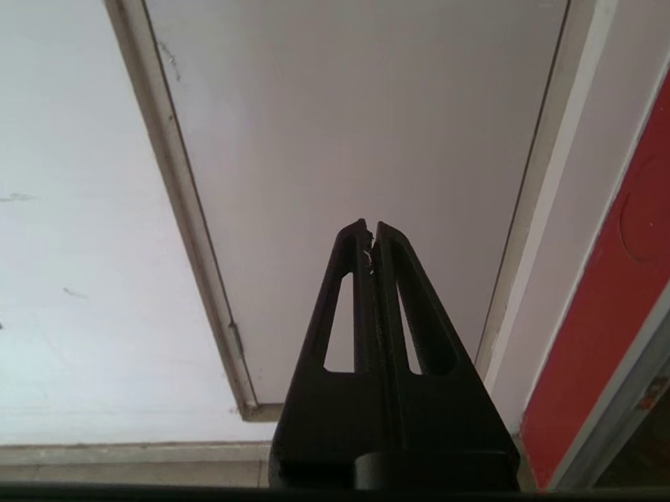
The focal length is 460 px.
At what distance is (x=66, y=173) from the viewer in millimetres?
652

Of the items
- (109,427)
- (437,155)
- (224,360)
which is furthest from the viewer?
(109,427)

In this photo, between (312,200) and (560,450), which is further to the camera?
(560,450)

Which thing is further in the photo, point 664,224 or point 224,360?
point 224,360

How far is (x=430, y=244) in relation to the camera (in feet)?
2.559

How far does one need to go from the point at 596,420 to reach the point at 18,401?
1.207 meters

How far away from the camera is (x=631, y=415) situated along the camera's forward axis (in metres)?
0.717

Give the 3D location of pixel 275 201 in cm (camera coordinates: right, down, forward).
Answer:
(-9.5, -8.0, 72.0)

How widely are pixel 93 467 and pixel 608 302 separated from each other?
50.08 inches

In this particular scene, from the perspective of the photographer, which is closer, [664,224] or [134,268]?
[664,224]

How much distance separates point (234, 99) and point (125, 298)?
17.01 inches

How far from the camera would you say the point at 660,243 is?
1.906 feet

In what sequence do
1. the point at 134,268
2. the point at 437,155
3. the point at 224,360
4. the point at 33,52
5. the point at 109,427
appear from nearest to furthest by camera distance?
the point at 33,52
the point at 437,155
the point at 134,268
the point at 224,360
the point at 109,427

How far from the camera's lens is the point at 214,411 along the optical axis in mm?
1064

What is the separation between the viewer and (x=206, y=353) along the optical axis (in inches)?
36.31

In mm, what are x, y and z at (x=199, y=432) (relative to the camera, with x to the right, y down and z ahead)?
(-341, 455, 1125)

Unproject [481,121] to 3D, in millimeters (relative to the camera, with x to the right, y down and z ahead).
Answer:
(205, -183, 641)

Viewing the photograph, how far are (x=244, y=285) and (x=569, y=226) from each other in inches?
21.98

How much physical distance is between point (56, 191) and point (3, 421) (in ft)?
2.555

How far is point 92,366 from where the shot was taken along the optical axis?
0.950 meters

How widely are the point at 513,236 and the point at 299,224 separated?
0.361m

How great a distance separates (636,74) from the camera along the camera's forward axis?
22.20 inches

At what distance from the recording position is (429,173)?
0.692 m
